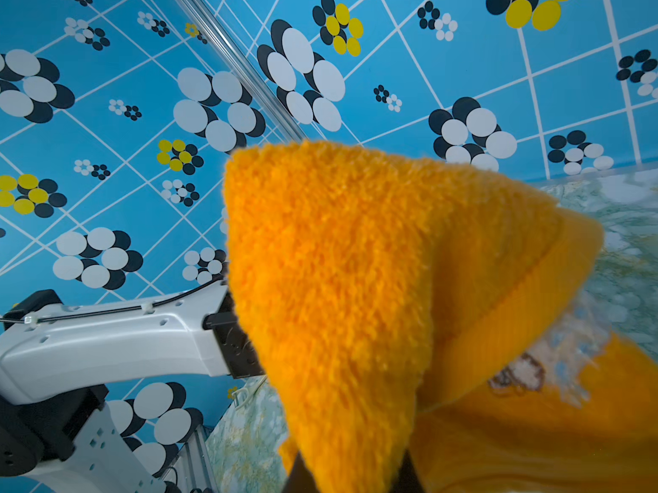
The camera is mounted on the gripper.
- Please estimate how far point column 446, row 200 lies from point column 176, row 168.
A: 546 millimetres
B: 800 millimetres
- B
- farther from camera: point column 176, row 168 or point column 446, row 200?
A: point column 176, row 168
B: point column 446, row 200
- A
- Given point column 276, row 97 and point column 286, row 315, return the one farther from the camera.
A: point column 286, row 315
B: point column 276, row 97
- B
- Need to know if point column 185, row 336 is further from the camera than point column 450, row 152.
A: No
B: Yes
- A
